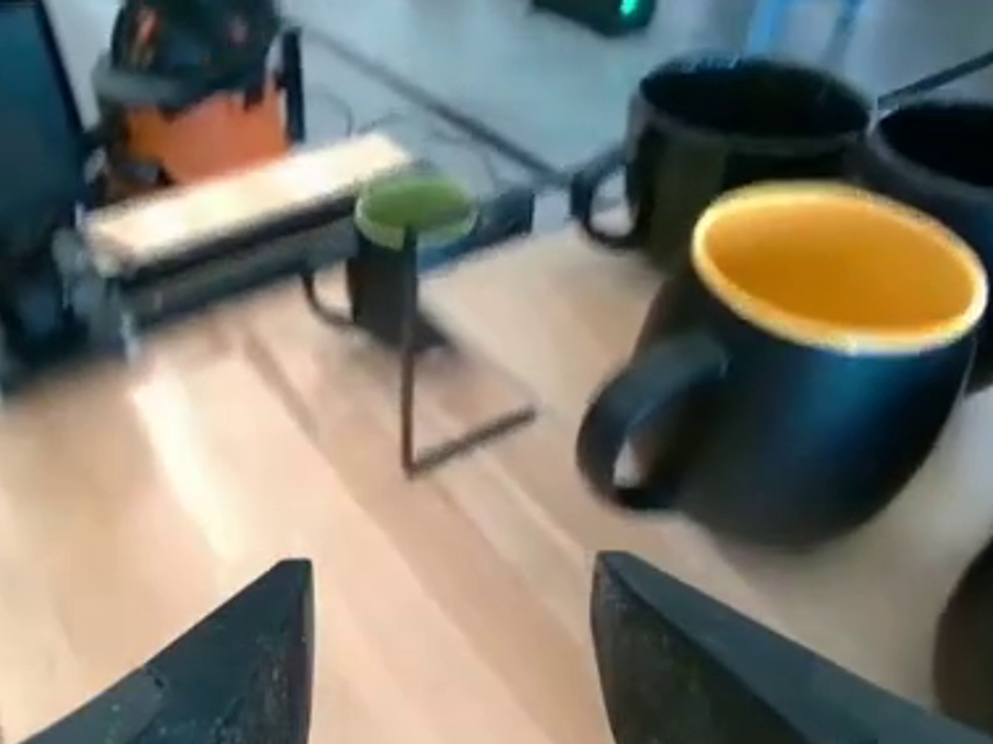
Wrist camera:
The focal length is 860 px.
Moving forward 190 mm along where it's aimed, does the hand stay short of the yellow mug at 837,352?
no

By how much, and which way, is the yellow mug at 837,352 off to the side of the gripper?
I'd say 122 mm to the right.

